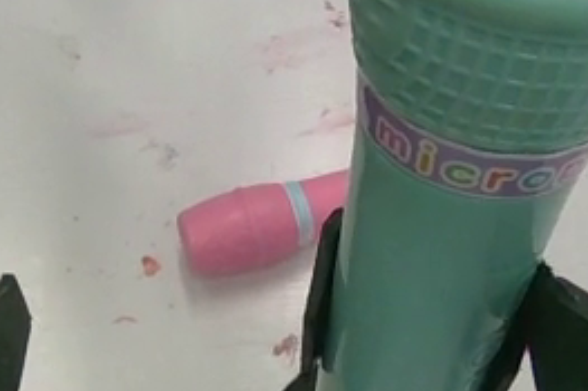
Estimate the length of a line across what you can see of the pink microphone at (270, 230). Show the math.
Physical size ≈ 4.2 cm
Opposite edges: (259, 185), (277, 259)
Size in the image = sqrt((277 - 259)^2 + (259 - 185)^2) = 76 px
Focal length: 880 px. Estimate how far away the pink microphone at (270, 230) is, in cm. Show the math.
Depth = focal length * physical size / size in the image = 880 * 4.2 / 76 = 48.6 cm
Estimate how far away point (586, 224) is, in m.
0.523
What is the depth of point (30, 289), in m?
0.499
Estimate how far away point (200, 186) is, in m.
0.532
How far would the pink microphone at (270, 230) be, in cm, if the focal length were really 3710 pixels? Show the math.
Depth = focal length * physical size / size in the image = 3710 * 4.2 / 76 = 205.0 cm
